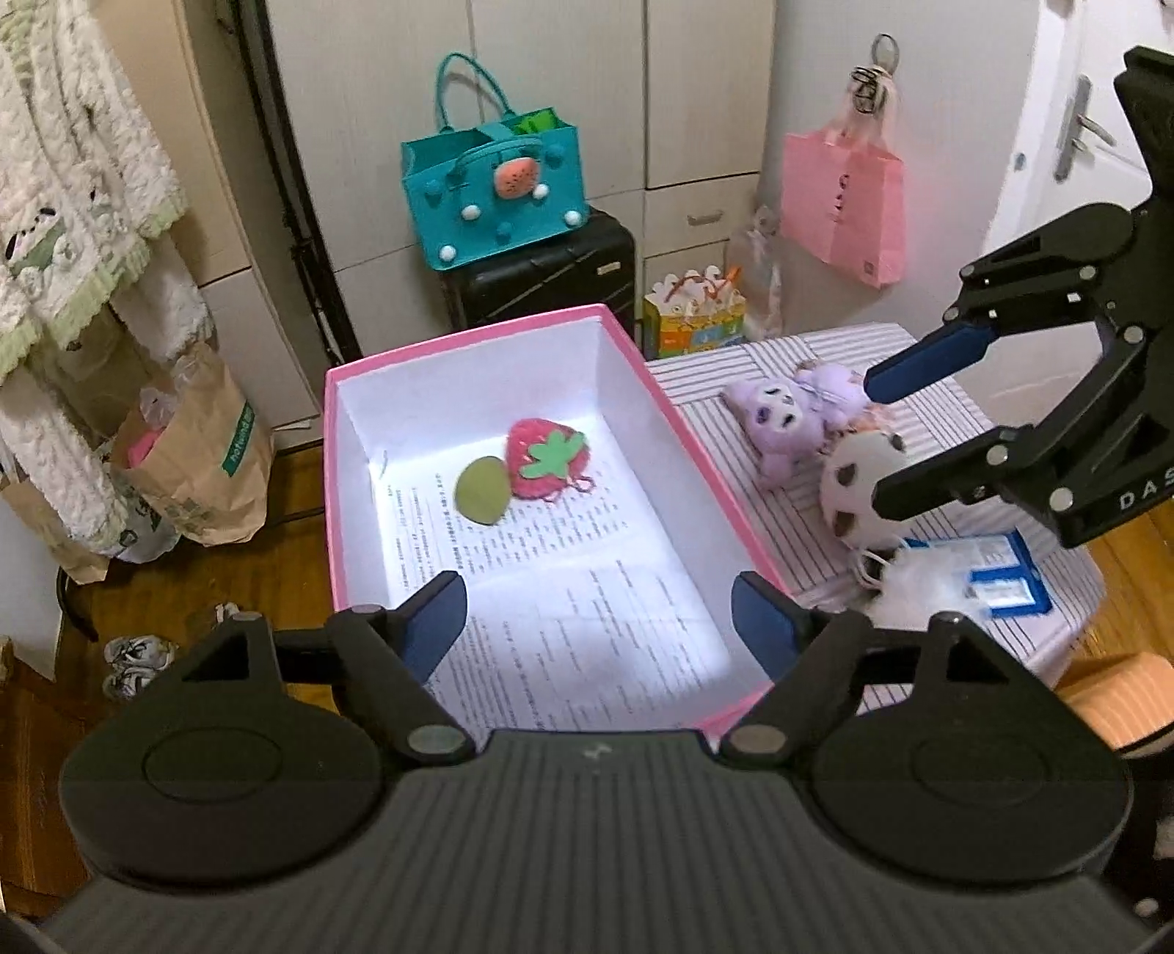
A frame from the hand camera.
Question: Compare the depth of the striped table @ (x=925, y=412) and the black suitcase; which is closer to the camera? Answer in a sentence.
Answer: Of the striped table and the black suitcase, the camera is closer to the striped table.

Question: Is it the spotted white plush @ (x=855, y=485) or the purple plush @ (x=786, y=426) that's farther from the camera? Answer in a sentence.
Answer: Of the spotted white plush @ (x=855, y=485) and the purple plush @ (x=786, y=426), the one with the larger depth is the purple plush.

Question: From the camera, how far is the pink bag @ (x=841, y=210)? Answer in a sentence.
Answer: The picture puts the pink bag @ (x=841, y=210) at a depth of 36.9 inches.

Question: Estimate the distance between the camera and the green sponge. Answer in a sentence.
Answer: The green sponge appears at a camera distance of 14.7 inches.

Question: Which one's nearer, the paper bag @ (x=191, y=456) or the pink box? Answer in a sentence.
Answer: In this photo, of the paper bag @ (x=191, y=456) and the pink box, the one closer to the camera is the pink box.

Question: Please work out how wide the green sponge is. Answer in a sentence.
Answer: The true width of the green sponge is 1.6 inches.

